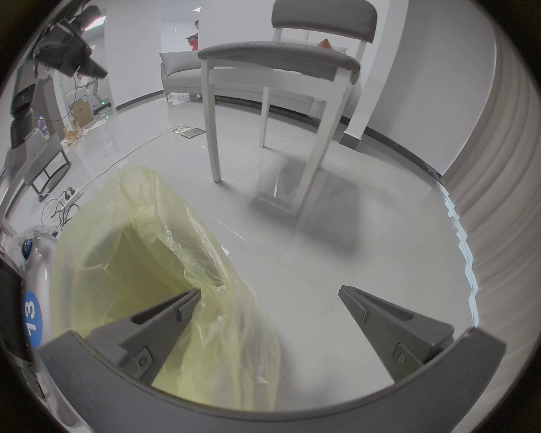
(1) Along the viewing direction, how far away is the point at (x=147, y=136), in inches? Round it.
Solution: 32
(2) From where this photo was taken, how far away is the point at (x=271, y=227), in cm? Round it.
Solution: 46
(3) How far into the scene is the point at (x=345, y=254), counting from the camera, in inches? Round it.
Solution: 17
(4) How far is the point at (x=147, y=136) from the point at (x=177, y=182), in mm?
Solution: 748
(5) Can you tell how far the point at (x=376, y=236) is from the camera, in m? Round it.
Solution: 0.49
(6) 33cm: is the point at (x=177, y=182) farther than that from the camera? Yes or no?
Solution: Yes.
